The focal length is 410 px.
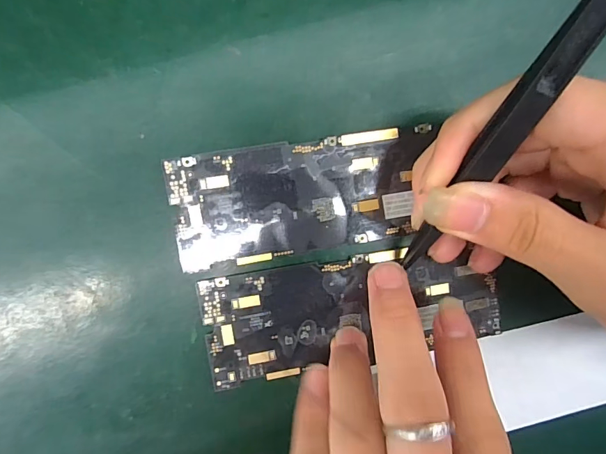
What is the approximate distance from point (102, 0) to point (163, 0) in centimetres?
2.1

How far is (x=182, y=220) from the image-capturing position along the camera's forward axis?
164 millimetres

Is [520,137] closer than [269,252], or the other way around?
[520,137]

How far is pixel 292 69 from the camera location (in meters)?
0.166

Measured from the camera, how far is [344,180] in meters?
0.170

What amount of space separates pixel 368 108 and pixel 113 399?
0.513ft

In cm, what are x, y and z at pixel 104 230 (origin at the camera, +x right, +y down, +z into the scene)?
(-7.7, 0.1, 16.6)

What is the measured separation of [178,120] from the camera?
0.535 ft

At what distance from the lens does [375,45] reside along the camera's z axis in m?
0.168

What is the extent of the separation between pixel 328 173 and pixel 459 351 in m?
0.084

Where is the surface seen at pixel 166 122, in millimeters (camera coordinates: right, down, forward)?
(-52, -40, 163)

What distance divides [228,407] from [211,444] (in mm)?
17

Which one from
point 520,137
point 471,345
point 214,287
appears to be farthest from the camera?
point 214,287

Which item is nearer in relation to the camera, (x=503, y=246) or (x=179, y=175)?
(x=503, y=246)

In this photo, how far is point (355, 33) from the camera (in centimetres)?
16.7

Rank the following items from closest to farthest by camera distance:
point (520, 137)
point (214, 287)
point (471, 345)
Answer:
point (520, 137), point (471, 345), point (214, 287)

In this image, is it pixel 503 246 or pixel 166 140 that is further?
pixel 166 140

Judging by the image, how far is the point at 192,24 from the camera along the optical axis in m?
0.160

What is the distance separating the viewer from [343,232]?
0.171 meters

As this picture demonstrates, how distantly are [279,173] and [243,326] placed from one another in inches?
2.51

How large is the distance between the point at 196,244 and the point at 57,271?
55 millimetres

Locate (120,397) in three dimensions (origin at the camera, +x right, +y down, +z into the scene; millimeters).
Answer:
(-73, 69, 170)

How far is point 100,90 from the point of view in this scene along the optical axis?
0.524ft
